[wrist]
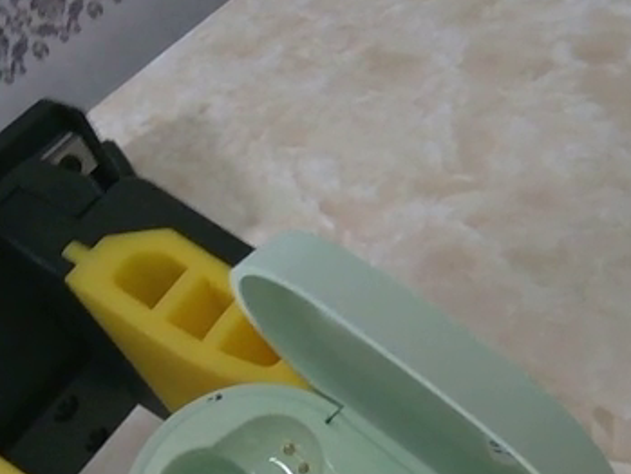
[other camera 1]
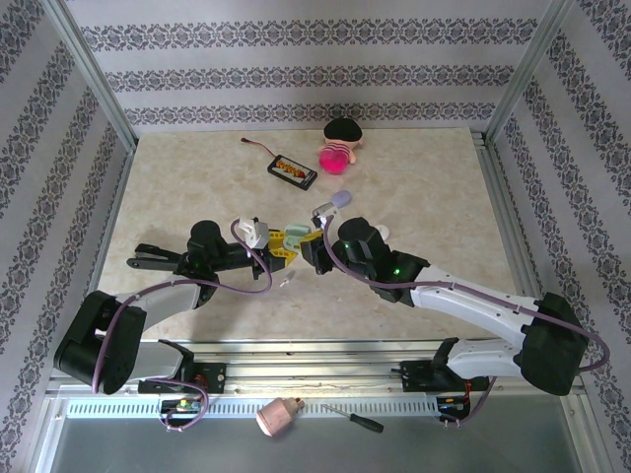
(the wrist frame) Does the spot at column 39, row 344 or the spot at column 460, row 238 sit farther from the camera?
The spot at column 460, row 238.

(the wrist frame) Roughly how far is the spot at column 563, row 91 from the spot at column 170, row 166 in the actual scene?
Approx. 27.9 cm.

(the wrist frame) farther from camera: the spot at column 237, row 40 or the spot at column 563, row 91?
The spot at column 237, row 40.

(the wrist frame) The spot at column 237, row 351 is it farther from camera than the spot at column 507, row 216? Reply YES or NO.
NO.

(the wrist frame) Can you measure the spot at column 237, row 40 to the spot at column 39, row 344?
Approx. 51.0 cm.

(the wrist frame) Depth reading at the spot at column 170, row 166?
Approx. 53.8 cm.

